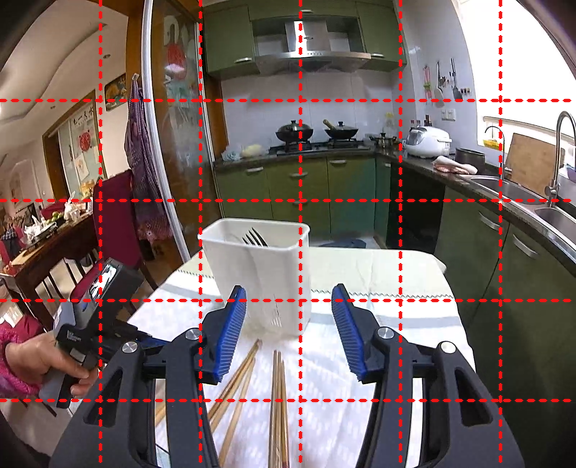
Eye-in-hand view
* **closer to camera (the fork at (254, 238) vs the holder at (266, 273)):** holder
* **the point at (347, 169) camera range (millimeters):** 1631
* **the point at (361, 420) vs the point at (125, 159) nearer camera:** point at (361, 420)
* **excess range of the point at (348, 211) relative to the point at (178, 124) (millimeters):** 696
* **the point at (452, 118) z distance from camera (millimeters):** 1111
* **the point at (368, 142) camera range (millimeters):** 1863
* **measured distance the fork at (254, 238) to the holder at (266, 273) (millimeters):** 71
